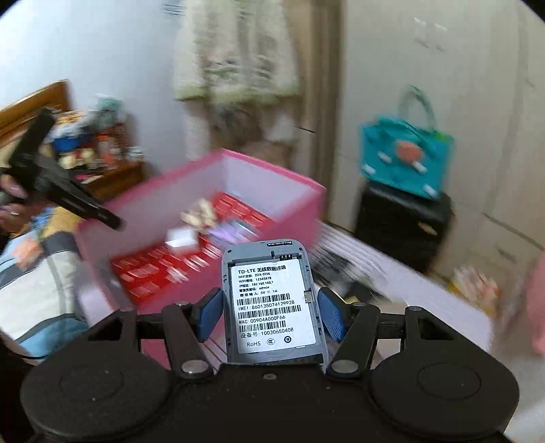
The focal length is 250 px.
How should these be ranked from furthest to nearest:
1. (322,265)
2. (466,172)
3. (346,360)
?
(466,172) → (322,265) → (346,360)

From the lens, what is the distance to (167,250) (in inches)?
14.89

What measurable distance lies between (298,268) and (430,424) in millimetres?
115

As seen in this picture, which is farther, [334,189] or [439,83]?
[334,189]

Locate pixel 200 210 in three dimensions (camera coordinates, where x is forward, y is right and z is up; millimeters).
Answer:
(416, -117, 43)

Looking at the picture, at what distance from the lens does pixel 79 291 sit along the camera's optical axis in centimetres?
32.1

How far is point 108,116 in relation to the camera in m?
1.065

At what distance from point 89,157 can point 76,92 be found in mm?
426

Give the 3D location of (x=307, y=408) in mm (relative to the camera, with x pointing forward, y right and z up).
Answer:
(45, 8, -37)

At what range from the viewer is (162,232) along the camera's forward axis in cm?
40.4

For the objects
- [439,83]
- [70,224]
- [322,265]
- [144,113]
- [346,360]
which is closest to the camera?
[346,360]

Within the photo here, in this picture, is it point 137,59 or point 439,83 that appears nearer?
point 439,83

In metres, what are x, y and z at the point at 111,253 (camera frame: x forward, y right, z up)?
(0.338, -0.245, -0.027)

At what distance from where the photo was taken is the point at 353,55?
76.8 cm

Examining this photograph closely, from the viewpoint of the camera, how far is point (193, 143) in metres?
1.053

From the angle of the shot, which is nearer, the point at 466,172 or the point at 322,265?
the point at 322,265

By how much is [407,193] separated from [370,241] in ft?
0.760

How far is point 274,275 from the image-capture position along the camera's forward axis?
0.148m

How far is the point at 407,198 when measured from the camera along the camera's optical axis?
2.481 ft

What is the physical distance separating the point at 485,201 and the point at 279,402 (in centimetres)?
104.9

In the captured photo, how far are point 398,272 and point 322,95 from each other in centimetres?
92.0

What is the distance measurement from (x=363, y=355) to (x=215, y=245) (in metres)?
0.336

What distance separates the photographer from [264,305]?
135 mm
